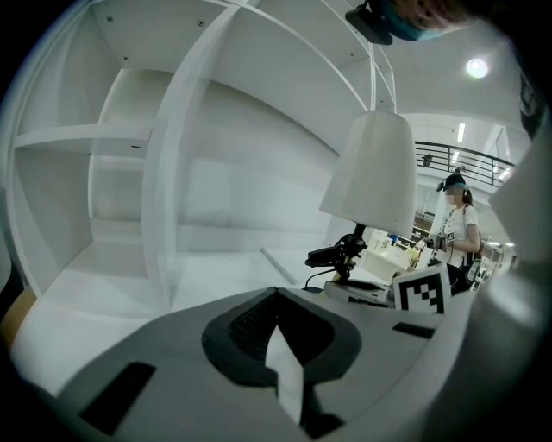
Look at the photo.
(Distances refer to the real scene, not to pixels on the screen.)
Report the point-to-point distance between point x=361, y=232 and point x=313, y=228. Roughly is fine. Answer in a sentence.
It comes to 45 centimetres.
Depth reading at point x=322, y=264? Roughly is fine. Tell me briefly.
Approximately 21 centimetres.
Is point x=168, y=306 nearer the camera than point x=309, y=194, or is it the reverse? Tell me briefly.
Should be point x=168, y=306.
How much farther from the viewer is point x=313, y=228 than point x=207, y=306? Roughly is fine. Answer in a sentence.
I'd say 58 centimetres.
what is distance of point x=327, y=115 to the camera
Roughly is fine. Tell me briefly.
Somewhere near 33 centimetres.
